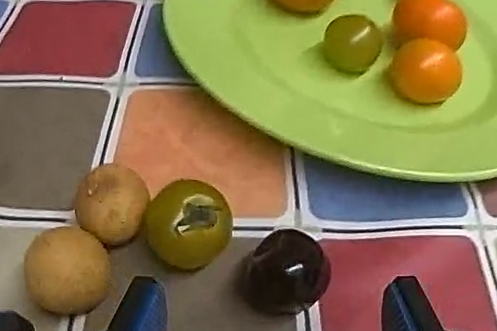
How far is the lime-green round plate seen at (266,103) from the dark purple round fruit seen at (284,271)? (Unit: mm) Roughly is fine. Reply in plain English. It comes to 78 millimetres.
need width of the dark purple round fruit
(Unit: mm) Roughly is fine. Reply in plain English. My estimate is 30 millimetres.
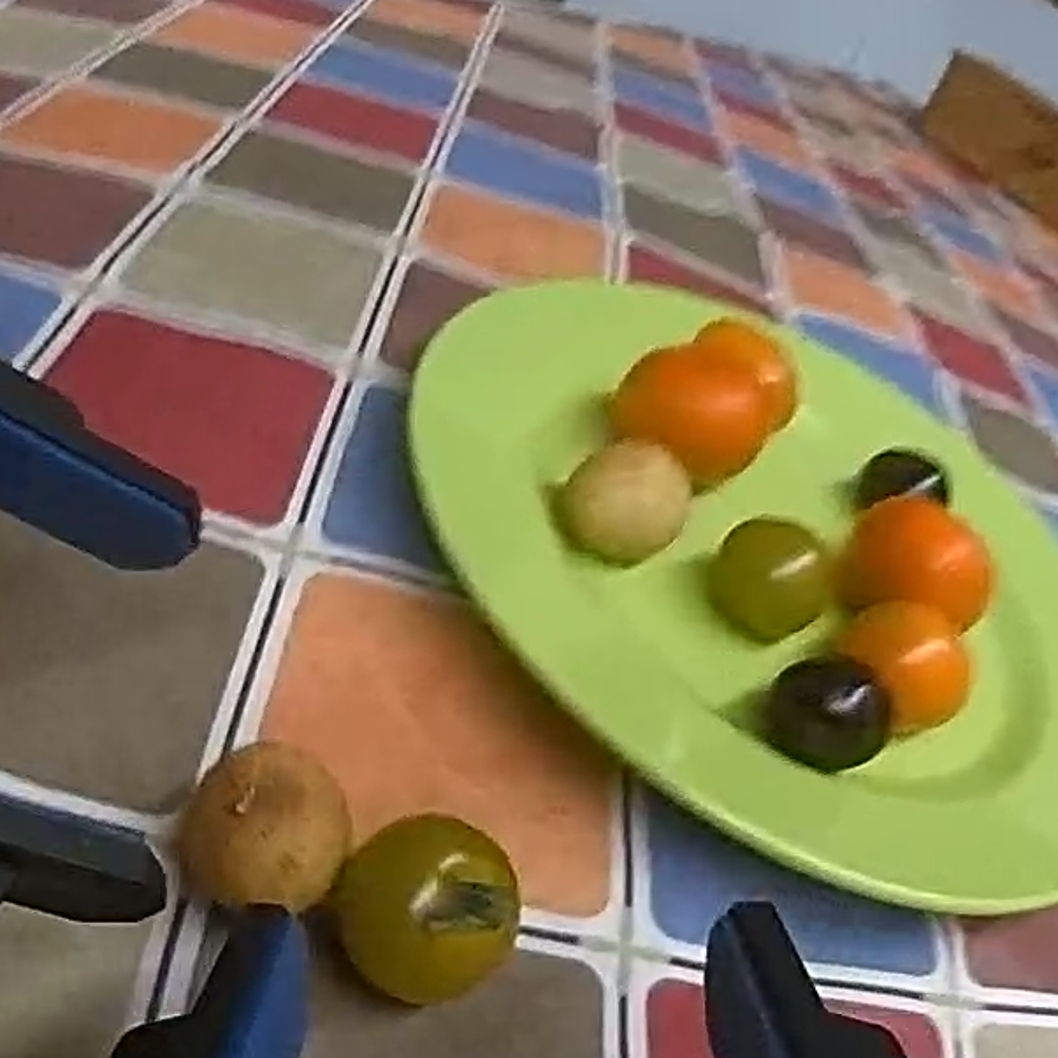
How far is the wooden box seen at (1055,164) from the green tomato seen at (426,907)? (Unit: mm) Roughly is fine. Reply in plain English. It comes to 936 millimetres.
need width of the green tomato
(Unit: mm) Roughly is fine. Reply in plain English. My estimate is 28 millimetres.
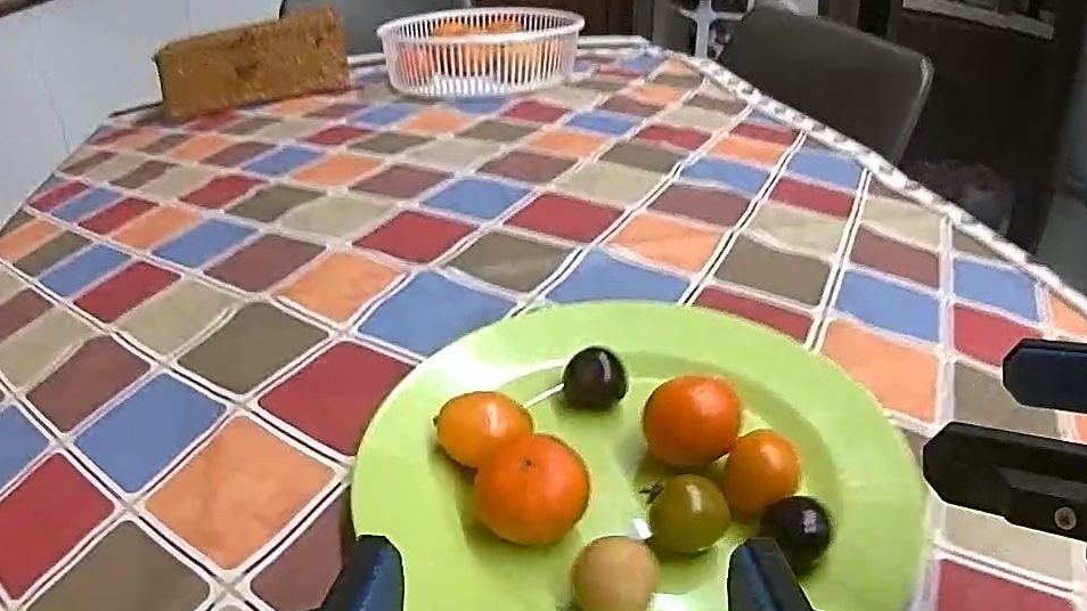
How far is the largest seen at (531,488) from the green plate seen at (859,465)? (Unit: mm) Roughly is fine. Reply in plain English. It comes to 133 millimetres.
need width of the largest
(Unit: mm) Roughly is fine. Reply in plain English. My estimate is 37 millimetres.
